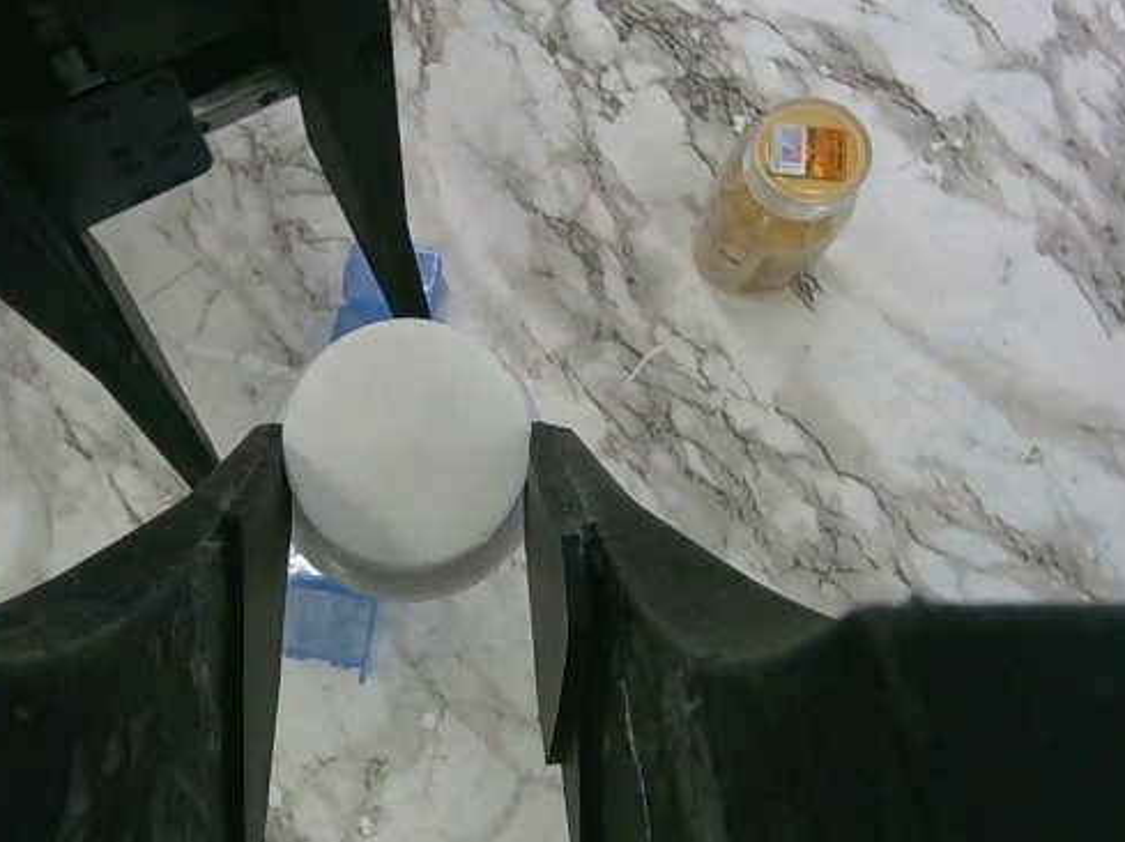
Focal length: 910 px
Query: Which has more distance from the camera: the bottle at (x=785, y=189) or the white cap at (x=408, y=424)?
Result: Farther: the bottle
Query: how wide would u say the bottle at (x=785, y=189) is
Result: Just about 4.6 cm.
